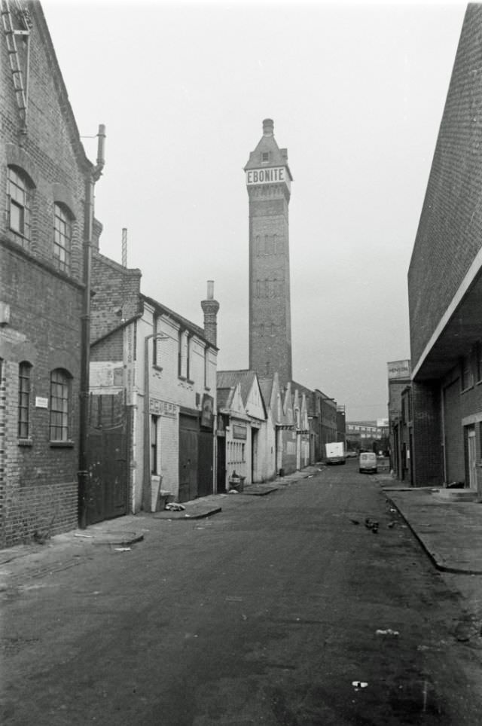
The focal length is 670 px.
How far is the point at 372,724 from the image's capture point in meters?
4.18

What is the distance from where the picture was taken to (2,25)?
11305 mm

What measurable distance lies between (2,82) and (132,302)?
730cm

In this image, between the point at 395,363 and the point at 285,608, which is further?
the point at 395,363

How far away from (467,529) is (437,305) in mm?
8713

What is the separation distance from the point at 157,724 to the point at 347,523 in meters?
12.3

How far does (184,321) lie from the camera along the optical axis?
2316 cm

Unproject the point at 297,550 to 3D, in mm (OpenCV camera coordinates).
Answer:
(974, 3205, 11508)

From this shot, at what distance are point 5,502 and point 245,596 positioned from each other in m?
5.09

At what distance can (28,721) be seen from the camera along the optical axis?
13.8 feet

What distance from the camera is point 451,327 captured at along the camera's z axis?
1859cm

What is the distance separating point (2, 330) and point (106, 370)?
21.9ft

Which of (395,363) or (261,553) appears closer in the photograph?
(261,553)

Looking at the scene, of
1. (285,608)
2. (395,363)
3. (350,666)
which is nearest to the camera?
(350,666)

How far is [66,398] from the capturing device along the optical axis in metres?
13.6

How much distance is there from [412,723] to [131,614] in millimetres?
3428

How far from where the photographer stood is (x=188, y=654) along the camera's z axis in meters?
5.47

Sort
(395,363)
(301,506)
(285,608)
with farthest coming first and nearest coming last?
1. (395,363)
2. (301,506)
3. (285,608)

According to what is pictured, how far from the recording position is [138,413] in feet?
58.2

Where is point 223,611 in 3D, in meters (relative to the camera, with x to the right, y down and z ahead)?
(-0.18, 2.58, 6.99)

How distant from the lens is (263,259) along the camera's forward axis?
68.5m

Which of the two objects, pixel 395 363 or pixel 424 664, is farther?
pixel 395 363

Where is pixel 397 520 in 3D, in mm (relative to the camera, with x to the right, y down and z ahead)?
(3947, 3985, 16969)
